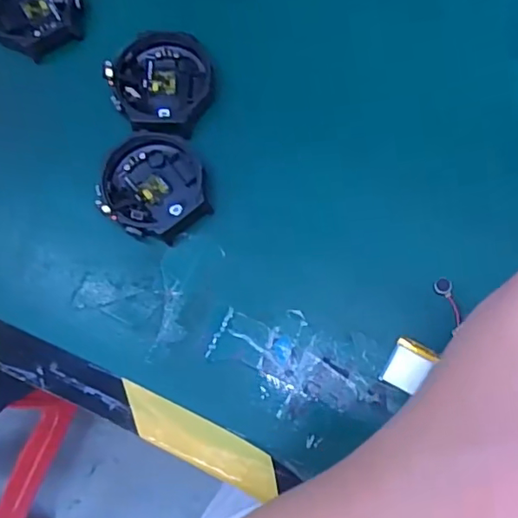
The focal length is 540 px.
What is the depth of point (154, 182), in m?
0.256
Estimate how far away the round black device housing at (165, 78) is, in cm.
27.1
